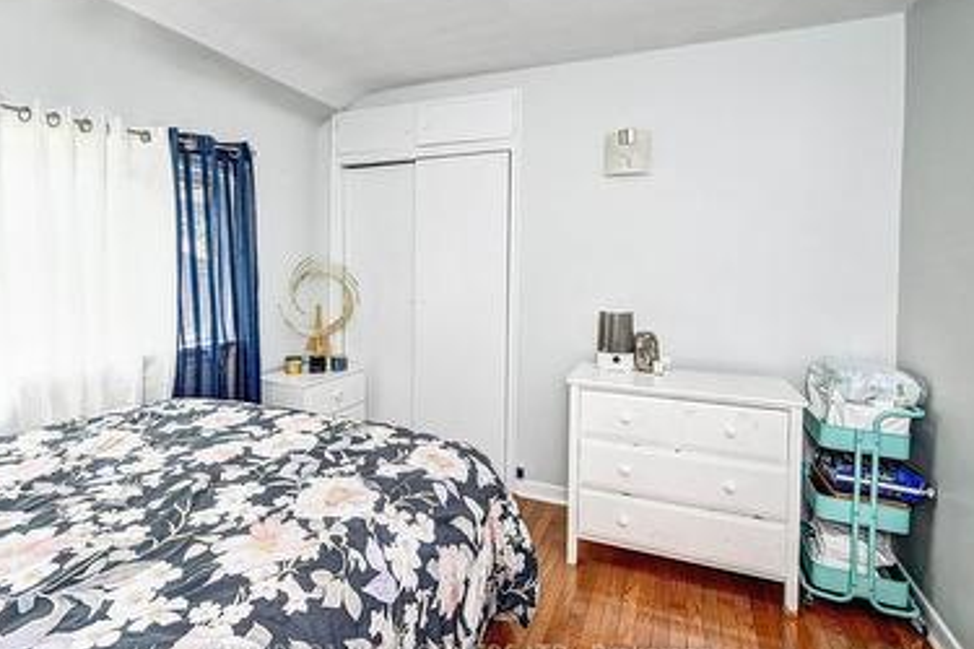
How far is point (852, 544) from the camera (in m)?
1.900
